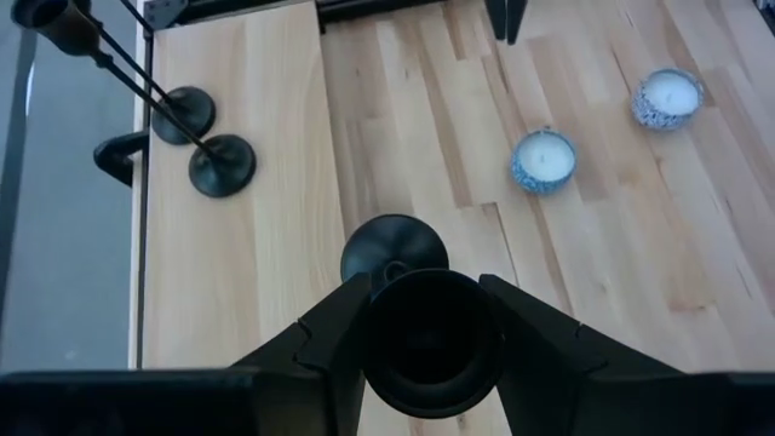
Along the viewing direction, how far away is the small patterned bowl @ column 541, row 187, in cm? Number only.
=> 39.4
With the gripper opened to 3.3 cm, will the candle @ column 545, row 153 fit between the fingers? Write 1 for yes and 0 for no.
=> 0
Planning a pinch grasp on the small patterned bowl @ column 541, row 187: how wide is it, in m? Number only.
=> 0.068
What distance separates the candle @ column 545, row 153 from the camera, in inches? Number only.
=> 15.6
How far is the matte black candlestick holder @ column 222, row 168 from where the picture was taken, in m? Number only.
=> 0.384
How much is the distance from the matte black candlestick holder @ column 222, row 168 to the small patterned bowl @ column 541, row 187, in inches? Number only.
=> 12.5
